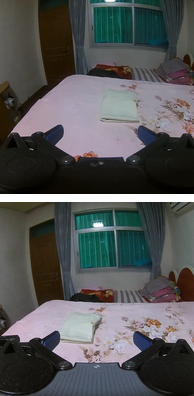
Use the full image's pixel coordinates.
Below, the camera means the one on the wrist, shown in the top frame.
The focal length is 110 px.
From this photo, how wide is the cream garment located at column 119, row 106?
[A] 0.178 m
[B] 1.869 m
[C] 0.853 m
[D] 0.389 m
A
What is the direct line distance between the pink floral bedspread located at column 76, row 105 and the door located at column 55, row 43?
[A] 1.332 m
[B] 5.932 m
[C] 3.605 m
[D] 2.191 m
D
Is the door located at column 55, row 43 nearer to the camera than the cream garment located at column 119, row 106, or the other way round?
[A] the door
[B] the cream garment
B
